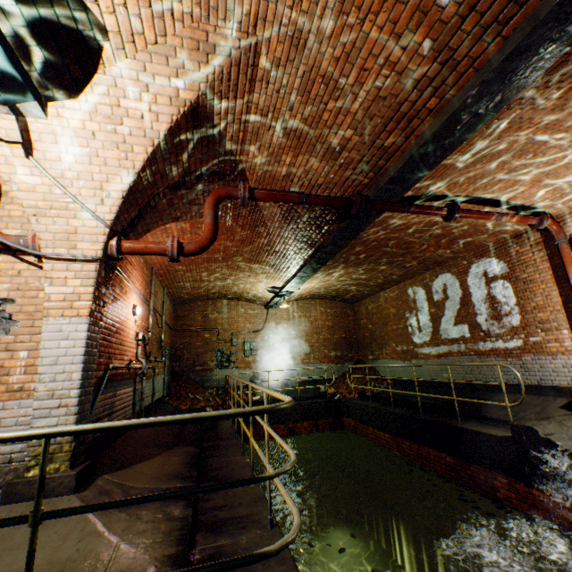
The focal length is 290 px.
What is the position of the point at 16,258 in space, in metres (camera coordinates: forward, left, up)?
(3.63, 3.42, 0.35)

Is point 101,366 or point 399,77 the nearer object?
point 399,77

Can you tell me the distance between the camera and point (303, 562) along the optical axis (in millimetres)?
9367

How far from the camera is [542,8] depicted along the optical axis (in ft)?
8.01

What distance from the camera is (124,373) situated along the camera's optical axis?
5695 mm

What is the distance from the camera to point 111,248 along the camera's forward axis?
3709 mm

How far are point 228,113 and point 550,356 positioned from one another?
8400 mm

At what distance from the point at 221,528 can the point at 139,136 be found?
14.4ft

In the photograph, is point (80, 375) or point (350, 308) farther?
point (350, 308)

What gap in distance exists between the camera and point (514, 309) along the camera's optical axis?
7422mm

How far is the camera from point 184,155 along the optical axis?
3.96m

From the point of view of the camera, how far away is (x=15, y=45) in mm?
2535

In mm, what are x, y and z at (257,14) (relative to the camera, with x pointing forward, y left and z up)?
(2709, 267, 2569)

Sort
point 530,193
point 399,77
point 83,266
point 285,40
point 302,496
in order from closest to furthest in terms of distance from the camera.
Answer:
point 285,40, point 399,77, point 83,266, point 530,193, point 302,496

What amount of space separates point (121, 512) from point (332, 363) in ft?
41.2

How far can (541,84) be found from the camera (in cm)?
335

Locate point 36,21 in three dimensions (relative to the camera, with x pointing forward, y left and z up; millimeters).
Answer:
(2426, 2119, 2240)

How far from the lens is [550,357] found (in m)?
6.62

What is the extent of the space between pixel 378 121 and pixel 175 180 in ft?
9.79

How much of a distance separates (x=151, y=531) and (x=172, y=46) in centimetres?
471

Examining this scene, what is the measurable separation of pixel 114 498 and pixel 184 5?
16.5ft

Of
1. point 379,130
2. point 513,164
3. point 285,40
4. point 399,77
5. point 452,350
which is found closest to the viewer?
point 285,40

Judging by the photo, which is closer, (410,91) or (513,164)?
(410,91)
